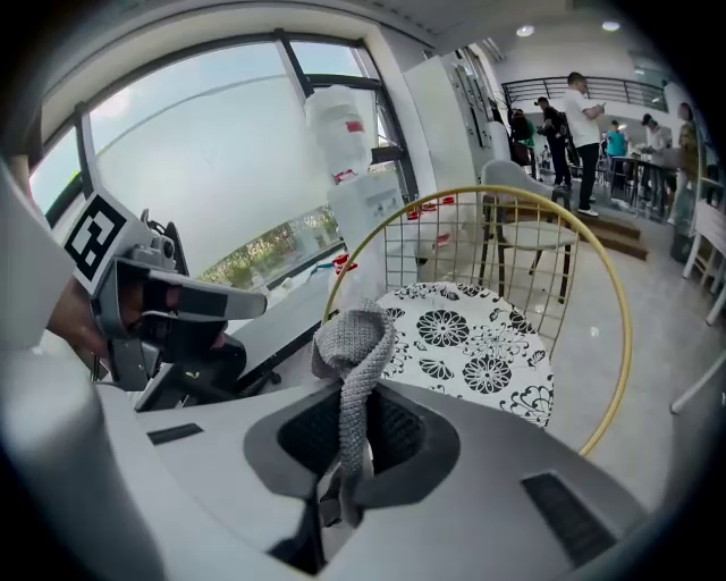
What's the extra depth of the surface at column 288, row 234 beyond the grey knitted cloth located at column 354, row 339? 116.6 cm.
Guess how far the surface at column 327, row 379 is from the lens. 9.5 cm.
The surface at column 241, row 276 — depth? 114.0 cm.
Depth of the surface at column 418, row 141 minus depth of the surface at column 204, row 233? 45.8 cm.
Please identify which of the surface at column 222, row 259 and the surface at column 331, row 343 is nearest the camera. The surface at column 331, row 343.
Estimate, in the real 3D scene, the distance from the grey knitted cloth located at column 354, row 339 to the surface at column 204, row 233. 136.2 cm.
